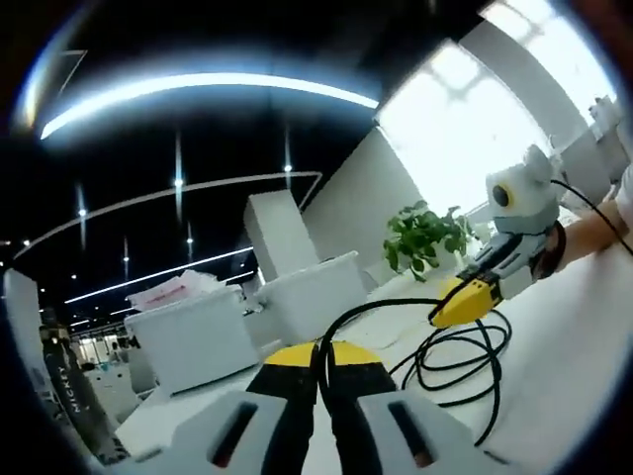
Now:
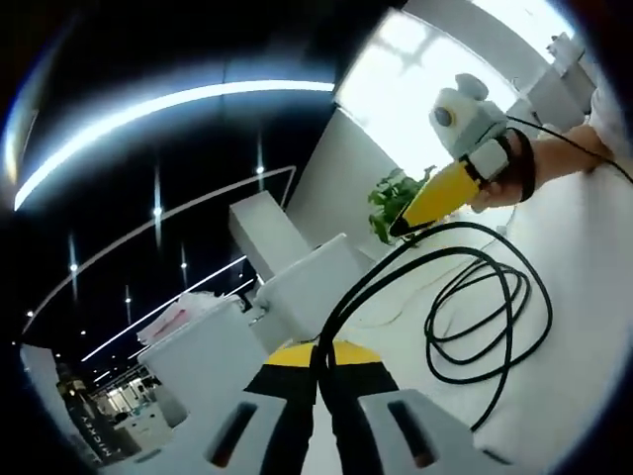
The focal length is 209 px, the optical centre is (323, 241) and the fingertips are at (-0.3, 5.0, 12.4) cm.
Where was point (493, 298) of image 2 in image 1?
[472, 347]
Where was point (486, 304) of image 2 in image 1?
[466, 351]
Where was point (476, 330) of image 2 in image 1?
[453, 368]
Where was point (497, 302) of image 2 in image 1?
[477, 351]
